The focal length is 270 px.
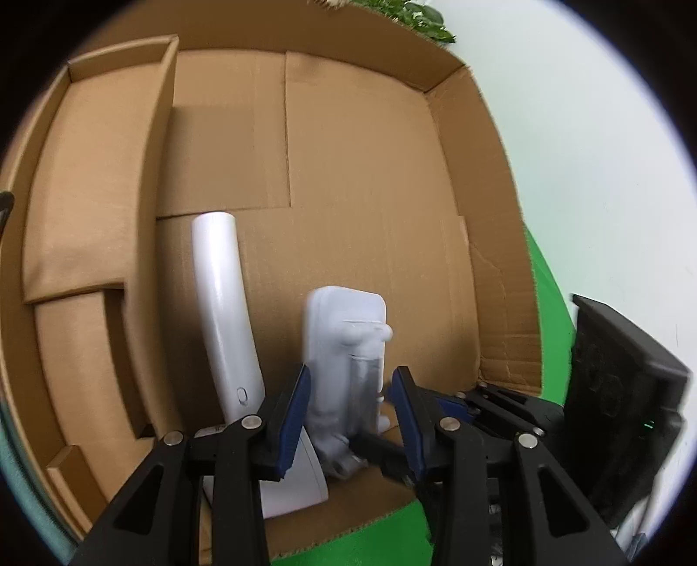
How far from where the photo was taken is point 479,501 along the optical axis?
0.149 ft

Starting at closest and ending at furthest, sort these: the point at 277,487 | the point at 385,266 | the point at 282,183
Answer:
the point at 277,487
the point at 282,183
the point at 385,266

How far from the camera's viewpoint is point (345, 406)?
0.14 metres

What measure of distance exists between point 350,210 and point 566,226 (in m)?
0.53

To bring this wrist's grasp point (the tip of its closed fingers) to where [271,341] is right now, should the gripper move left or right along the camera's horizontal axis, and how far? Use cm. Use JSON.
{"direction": "left", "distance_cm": 5.0}

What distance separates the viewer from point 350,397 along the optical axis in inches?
5.47

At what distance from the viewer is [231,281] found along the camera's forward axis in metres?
0.12

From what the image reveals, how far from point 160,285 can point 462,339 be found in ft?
0.83

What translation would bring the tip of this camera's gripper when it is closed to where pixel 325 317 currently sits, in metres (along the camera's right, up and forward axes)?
(-0.013, 0.027, 0.004)

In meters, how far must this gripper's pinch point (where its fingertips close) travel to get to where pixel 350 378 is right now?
0.01

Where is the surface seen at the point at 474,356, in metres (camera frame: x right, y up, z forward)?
(0.128, -0.057, 0.251)

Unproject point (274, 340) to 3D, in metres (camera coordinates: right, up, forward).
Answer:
(-0.048, -0.025, 0.163)

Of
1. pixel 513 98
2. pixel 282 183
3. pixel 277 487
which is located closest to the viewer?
pixel 277 487

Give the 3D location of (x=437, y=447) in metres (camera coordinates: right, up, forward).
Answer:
(0.027, -0.046, 0.072)

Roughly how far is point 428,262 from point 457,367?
4.09 inches

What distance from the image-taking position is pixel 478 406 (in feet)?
0.46

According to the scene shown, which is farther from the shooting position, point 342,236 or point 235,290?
point 342,236

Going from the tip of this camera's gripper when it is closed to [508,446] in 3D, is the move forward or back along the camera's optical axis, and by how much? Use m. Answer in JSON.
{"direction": "back", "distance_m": 0.063}

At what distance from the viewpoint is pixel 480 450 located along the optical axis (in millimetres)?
63

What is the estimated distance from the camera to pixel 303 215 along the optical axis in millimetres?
178

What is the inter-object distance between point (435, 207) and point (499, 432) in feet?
0.67

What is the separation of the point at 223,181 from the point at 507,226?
235mm

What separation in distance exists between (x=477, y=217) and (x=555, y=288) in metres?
0.39

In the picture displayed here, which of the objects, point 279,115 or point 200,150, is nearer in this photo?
point 200,150

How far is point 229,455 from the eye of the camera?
0.206 feet

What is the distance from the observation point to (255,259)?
161 mm

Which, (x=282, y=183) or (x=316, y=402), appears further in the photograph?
(x=282, y=183)
